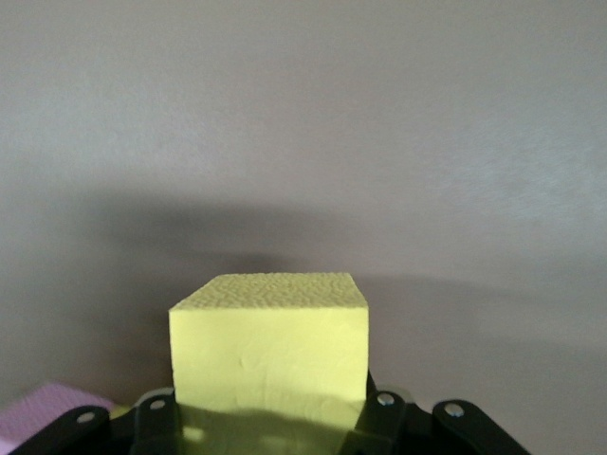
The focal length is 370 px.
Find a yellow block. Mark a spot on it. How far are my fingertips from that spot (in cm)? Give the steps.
Where the fingertips would meet: pixel (281, 362), depth ~ 16.4 cm
Yellow block: pixel (270, 348), depth ~ 10.4 cm
Forward = object depth - fingertip depth = 10.4 - 16.4 = -6.0 cm
Right of the fingertips ~ 0.1 cm
Down from the fingertips ~ -2.6 cm
Total distance = sqrt(forward**2 + right**2 + down**2) = sqrt((-6.0)**2 + 0.1**2 + (-2.6)**2) = 6.5 cm
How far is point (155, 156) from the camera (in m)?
0.262
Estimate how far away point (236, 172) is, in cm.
25.4
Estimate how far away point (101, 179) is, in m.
0.270
